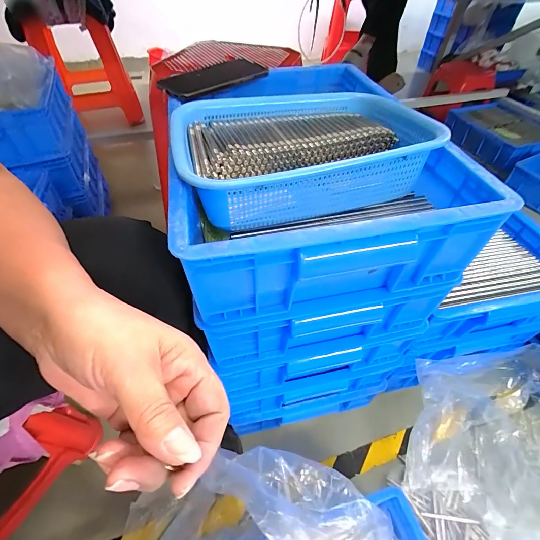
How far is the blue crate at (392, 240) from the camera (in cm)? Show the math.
Opposite edges: (169, 198), (521, 200)
True span ~ 43.3 cm
Span in pixels = sqrt((521 - 169)**2 + (200 - 198)**2) = 352 px
Focal length ~ 300 px
Depth = focal length * true span / span in pixels = 300 * 43.3 / 352 = 36.9 cm
